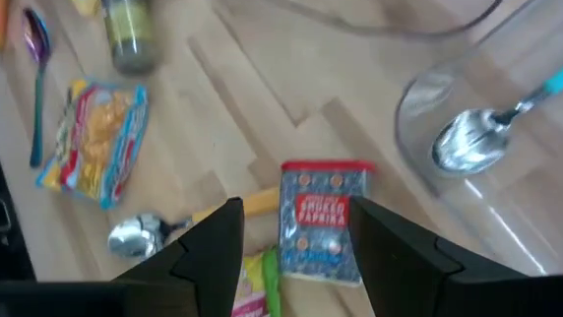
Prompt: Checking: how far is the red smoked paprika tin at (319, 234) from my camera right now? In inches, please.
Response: 8.5 inches or so.

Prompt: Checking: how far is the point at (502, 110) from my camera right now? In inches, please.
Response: 8.9 inches or so.

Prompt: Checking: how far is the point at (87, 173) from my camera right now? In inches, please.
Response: 12.0 inches or so.

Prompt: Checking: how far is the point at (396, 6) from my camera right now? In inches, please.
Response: 10.3 inches or so.

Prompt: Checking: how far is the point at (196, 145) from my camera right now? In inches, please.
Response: 12.4 inches or so.

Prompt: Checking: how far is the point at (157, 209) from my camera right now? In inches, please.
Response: 12.7 inches or so.

